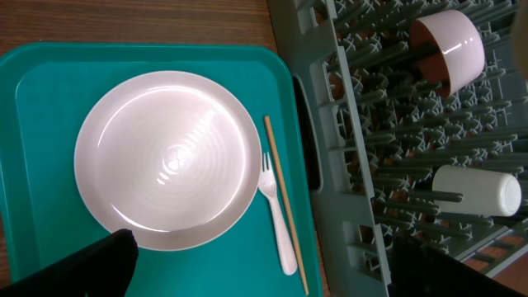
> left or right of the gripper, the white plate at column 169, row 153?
left
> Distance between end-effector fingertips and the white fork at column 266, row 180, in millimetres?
235 millimetres
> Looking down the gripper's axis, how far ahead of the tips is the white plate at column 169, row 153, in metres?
0.187 metres
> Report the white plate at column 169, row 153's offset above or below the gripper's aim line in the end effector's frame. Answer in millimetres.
down by 60 millimetres
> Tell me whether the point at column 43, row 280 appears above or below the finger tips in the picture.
below
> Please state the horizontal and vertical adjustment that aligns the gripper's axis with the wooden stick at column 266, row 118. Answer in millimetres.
right by 3 millimetres, then down by 42 millimetres
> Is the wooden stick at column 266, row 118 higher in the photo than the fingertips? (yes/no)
yes
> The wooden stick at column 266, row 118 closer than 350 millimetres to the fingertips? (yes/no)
yes
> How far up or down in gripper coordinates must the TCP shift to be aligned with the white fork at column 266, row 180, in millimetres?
down by 107 millimetres
